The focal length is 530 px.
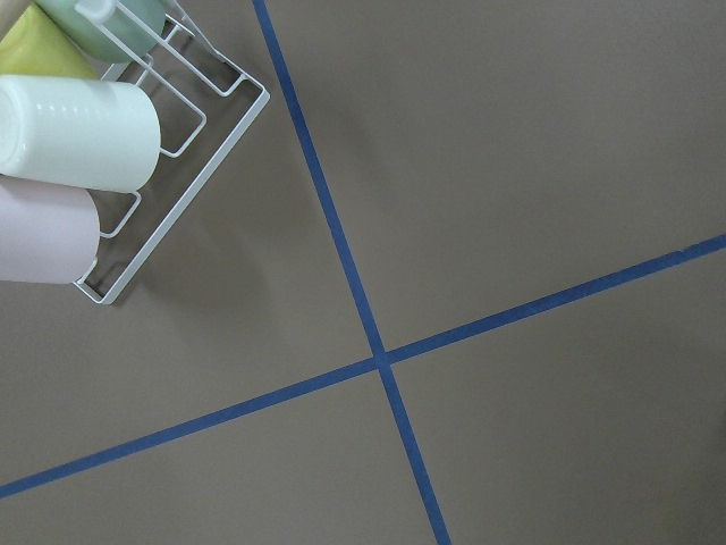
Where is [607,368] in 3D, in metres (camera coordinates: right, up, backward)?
(0.178, -0.068, -0.384)

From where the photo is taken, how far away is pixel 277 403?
420mm

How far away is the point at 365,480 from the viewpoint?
0.40 m

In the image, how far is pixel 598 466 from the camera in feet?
1.24

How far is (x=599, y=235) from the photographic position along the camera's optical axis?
0.39 m

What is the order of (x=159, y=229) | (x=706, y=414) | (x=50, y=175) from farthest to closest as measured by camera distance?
(x=159, y=229) > (x=706, y=414) > (x=50, y=175)

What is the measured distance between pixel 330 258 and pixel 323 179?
65 millimetres

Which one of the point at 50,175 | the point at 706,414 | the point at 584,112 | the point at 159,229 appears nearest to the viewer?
the point at 50,175

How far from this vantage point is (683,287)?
38.2 cm

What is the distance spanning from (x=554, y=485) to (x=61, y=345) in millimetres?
415

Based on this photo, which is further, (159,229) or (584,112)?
(159,229)

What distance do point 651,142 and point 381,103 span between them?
0.21m

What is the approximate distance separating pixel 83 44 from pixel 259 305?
0.730ft

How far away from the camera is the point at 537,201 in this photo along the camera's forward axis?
1.325 ft

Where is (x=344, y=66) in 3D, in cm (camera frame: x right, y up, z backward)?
(-1.6, 17.4, -43.9)

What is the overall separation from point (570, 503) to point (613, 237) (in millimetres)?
196

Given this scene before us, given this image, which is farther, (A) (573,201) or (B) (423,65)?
(B) (423,65)

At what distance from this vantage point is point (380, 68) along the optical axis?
0.43 metres

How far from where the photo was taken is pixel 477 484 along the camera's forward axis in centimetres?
39.0

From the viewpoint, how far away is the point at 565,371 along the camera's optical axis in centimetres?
38.9

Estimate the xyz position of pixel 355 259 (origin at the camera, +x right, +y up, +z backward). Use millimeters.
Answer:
(-6, 13, -421)

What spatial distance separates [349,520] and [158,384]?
0.19 m

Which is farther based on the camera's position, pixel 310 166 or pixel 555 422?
pixel 310 166
